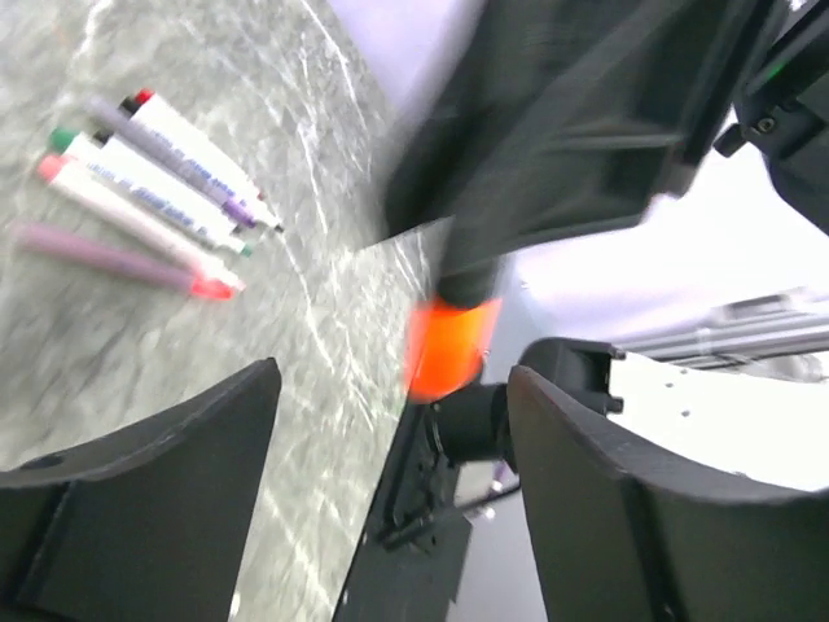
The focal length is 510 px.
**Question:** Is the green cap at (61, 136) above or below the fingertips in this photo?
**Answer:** Above.

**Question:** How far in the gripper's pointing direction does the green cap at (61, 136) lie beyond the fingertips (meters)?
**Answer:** 0.129m.

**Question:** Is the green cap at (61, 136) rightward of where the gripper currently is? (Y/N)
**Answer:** N.

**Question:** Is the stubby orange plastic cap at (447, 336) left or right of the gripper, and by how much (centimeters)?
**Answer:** 1.5cm to the right.

